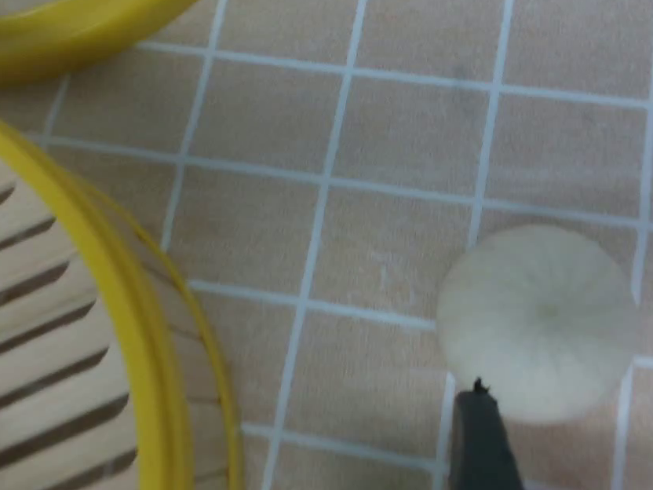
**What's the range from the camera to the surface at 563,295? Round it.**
22 centimetres.

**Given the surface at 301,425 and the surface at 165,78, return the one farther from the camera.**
The surface at 165,78.

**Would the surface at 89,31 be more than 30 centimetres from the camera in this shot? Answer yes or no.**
No.

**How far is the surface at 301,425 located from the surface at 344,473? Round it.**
2 centimetres.

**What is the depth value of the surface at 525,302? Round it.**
22 centimetres.

